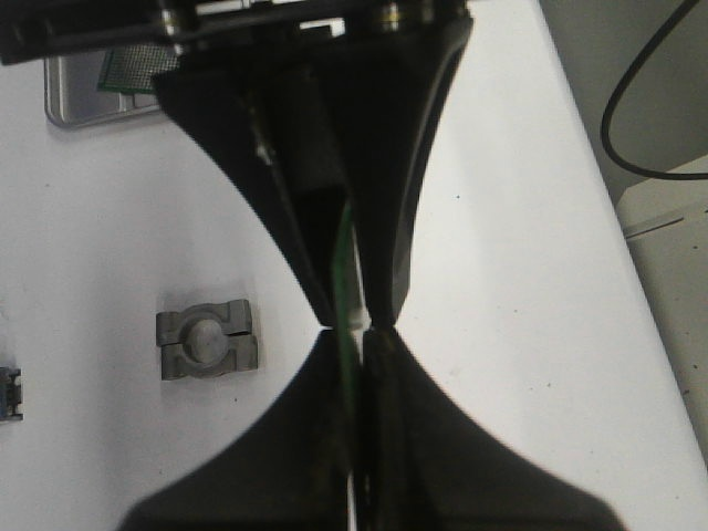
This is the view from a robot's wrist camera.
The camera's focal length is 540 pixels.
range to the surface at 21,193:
346 mm
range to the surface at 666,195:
780 mm
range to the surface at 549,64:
338 mm
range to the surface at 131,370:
310 mm
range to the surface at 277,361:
304 mm
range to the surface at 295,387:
98 mm
